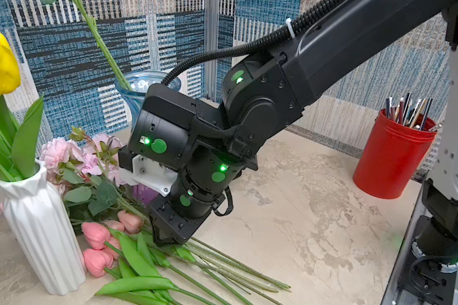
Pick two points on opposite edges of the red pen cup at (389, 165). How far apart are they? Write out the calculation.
Physical size ≈ 15.1 cm
Edges: (377, 197), (406, 126)
Size in the image = √((406 − 377)² + (197 − 126)²) = 77 px
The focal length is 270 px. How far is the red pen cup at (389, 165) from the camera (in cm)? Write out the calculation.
Depth = focal length × physical size / size in the image = 270 × 15.1 / 77 = 52.9 cm
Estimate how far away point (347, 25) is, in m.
0.237
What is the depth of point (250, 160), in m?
0.291
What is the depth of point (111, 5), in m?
0.670
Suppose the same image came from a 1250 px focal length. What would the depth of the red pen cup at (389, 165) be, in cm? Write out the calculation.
Depth = focal length × physical size / size in the image = 1250 × 15.1 / 77 = 245.1 cm
